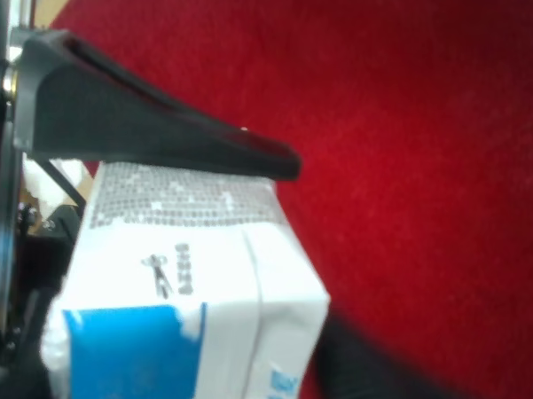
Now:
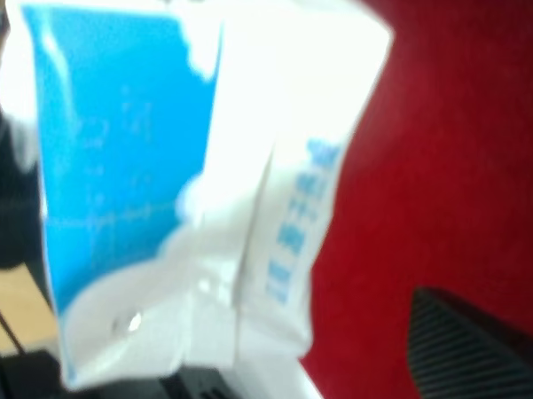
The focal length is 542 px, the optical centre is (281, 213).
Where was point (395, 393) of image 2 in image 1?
out of view
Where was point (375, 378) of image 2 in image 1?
out of view
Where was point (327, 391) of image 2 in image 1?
out of view
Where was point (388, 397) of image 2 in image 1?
out of view
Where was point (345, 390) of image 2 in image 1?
out of view
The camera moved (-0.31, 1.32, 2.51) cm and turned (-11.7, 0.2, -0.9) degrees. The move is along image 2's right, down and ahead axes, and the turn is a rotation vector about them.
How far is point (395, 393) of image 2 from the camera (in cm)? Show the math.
Match in image 1: out of view, so can't triangulate
Depth: about 36.0 cm
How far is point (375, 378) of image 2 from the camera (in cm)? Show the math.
Match in image 1: out of view, so can't triangulate
Depth: about 36.7 cm
